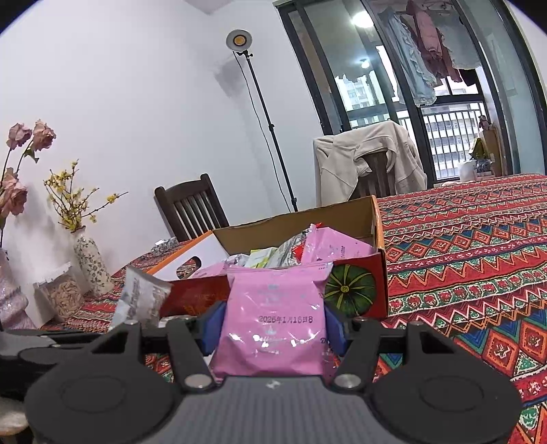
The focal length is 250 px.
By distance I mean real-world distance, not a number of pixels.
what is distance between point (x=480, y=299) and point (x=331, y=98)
It's about 2.002 m.
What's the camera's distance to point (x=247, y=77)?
Maybe 1.568 m.
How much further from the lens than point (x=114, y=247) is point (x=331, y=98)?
It's 0.978 m deeper.
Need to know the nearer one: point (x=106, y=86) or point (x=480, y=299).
Point (x=480, y=299), by the look of it.
